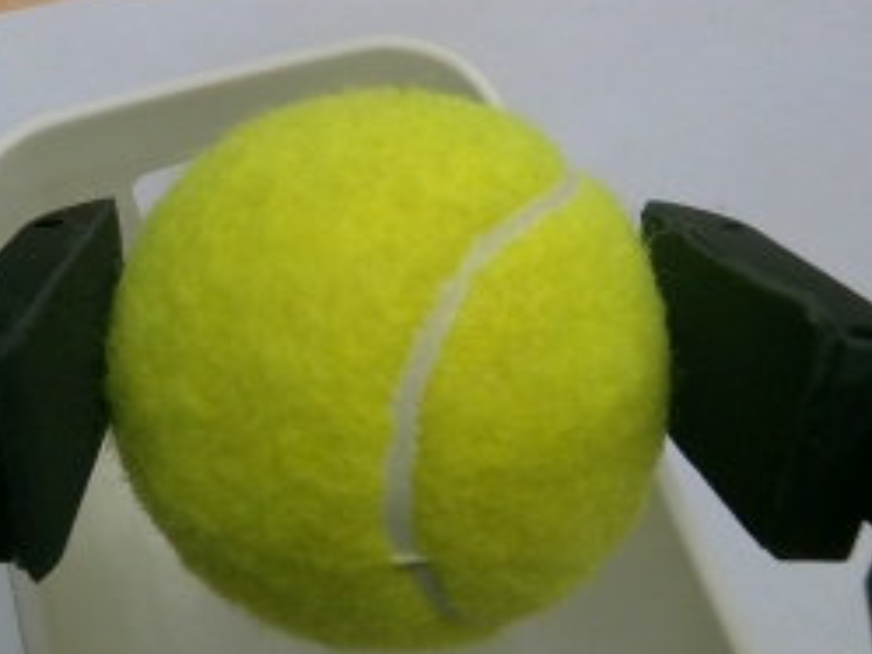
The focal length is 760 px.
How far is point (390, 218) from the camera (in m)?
0.063
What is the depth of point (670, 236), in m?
0.095
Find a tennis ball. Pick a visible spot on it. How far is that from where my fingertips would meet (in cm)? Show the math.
Where the fingertips would meet: at (362, 285), depth ≈ 10.8 cm
Tennis ball: at (386, 354), depth ≈ 6.0 cm
Ahead = object depth - fingertip depth = 6.0 - 10.8 = -4.8 cm
Right of the fingertips ≈ 0.0 cm
Down from the fingertips ≈ 0.8 cm
Total distance = √(ahead² + right² + down²) = √((-4.8)² + 0.0² + 0.8²) = 4.9 cm
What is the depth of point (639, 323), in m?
0.071
